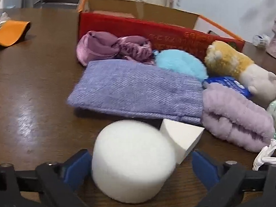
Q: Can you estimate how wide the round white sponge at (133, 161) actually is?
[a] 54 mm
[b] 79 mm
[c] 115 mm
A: [a]
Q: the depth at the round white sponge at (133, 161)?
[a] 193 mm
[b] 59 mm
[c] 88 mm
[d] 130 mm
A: [d]
